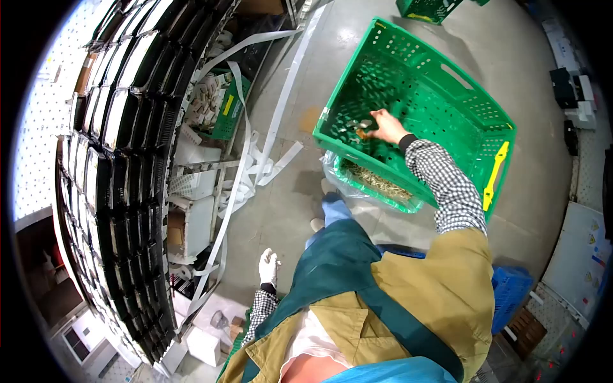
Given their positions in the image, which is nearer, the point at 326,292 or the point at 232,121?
the point at 326,292

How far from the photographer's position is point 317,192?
134.8cm

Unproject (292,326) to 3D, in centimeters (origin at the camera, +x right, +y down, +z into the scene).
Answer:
(-3.4, 18.7, 23.4)

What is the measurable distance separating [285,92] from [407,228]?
1.337 meters

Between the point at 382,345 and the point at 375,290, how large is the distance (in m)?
0.116

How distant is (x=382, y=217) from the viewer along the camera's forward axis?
1380mm

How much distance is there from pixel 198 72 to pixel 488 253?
0.911 meters

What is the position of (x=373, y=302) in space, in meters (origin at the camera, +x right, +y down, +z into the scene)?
(0.076, 0.145, 0.229)

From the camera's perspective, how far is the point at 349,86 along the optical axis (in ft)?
1.886

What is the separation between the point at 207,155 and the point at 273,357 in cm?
107.6

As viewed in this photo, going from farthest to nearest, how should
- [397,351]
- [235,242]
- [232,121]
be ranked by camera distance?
[235,242]
[232,121]
[397,351]

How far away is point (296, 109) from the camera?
1.277 metres

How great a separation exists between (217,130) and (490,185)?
4.175ft

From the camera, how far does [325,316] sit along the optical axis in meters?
0.208

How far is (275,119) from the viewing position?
4.208ft

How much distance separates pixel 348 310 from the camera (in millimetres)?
205

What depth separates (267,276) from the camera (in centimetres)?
55.9

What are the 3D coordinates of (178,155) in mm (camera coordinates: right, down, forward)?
(-760, -212, 879)

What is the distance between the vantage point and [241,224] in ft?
4.695

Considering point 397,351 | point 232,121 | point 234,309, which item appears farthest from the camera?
point 234,309

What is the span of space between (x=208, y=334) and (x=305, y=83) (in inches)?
110.93
